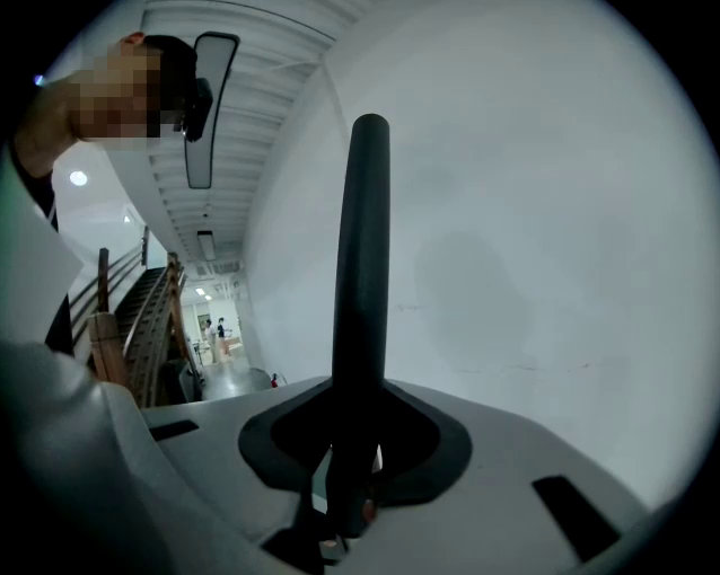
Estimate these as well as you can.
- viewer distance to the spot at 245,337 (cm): 309
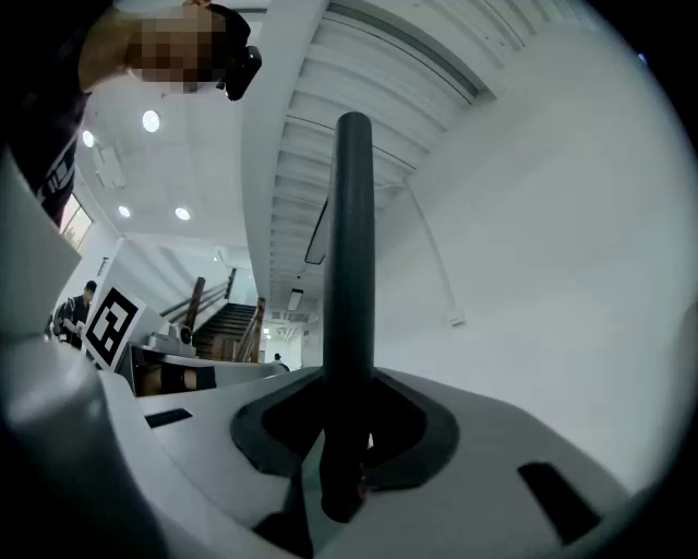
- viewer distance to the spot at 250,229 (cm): 161
